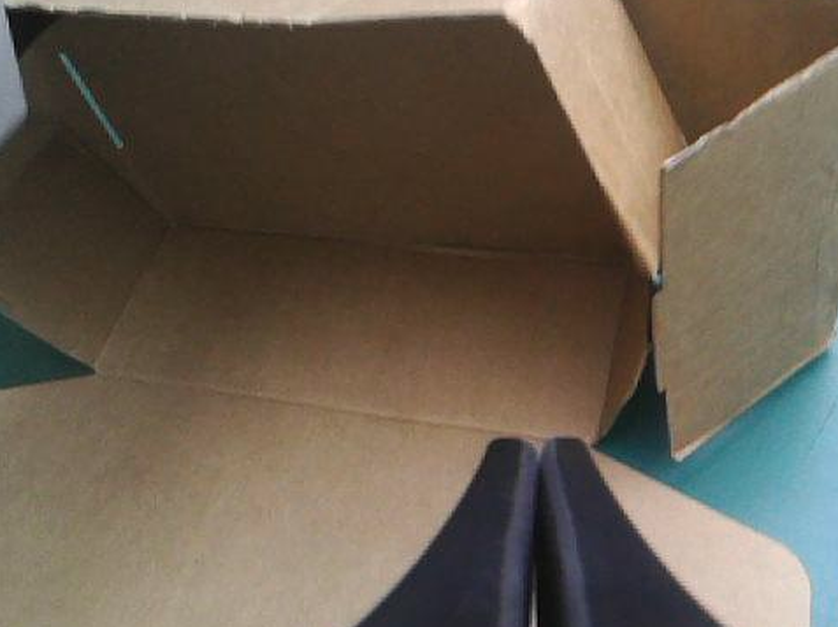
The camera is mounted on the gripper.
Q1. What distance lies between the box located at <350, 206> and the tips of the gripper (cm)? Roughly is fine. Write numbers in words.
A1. thirty-three centimetres

